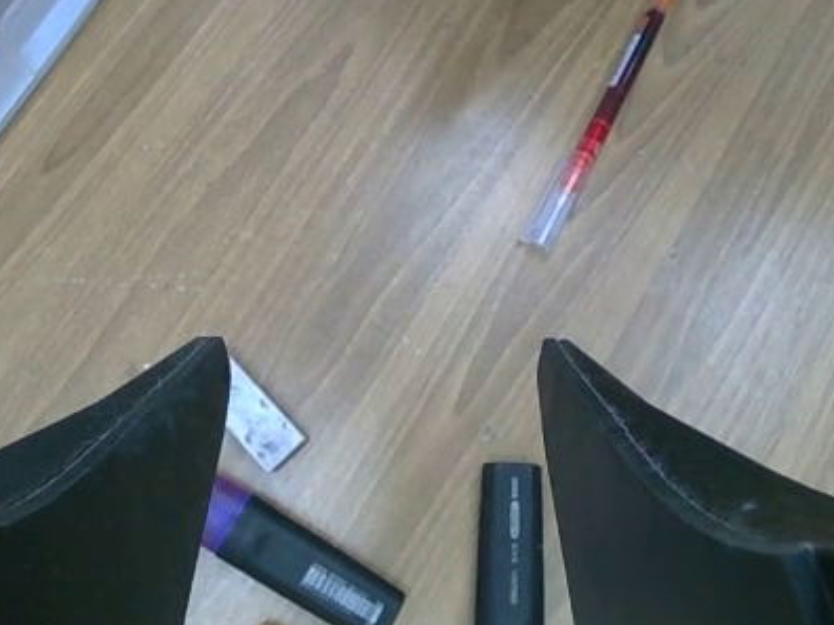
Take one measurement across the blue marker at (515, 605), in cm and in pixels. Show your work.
True size: about 2.6 cm
Opposite edges: (477, 605), (544, 606)
Apparent size = sqrt((544 - 477)^2 + (606 - 605)^2) = 67 px
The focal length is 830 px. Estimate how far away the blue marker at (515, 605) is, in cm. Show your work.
Distance = focal length * true size / apparent size = 830 * 2.6 / 67 = 32.2 cm
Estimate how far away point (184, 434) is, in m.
0.122
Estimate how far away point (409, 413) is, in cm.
34.9
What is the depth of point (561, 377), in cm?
12.8
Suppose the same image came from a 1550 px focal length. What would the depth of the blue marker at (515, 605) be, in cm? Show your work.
Distance = focal length * true size / apparent size = 1550 * 2.6 / 67 = 60.1 cm
